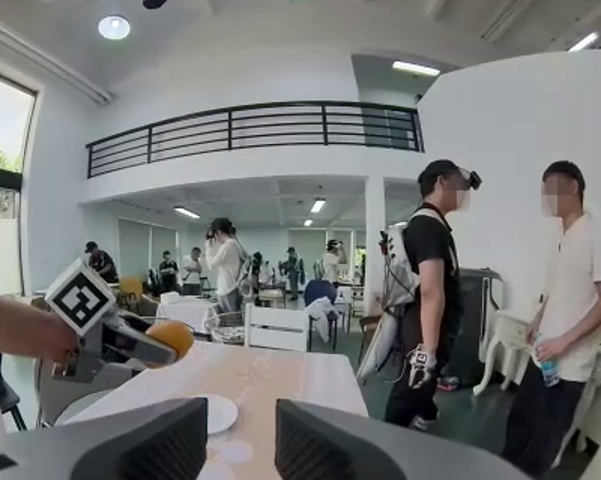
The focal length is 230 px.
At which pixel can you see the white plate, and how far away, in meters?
(214, 413), 0.404 meters

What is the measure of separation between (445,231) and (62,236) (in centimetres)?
524.0

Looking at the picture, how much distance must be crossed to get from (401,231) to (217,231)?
1.583m

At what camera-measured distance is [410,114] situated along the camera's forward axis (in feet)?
12.487

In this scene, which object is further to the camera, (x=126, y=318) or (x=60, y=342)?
(x=126, y=318)

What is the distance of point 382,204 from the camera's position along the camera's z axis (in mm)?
3506

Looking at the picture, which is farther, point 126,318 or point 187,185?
point 187,185

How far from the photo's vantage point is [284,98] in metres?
3.687

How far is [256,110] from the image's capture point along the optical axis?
3622 mm

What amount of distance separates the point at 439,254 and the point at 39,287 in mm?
4999

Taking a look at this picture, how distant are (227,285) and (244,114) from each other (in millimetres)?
3013

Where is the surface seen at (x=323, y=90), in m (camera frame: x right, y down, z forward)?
(0.479, -2.553, 3.745)

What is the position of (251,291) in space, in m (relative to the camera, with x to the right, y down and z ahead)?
(-0.439, 0.468, 1.998)

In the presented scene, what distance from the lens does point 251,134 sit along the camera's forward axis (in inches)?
141.44

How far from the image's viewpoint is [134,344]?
231 mm

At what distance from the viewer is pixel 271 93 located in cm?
368.1

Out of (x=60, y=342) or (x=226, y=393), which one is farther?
(x=226, y=393)

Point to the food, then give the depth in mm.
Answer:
(169, 342), 274 mm

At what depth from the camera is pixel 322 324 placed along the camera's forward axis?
2.612m
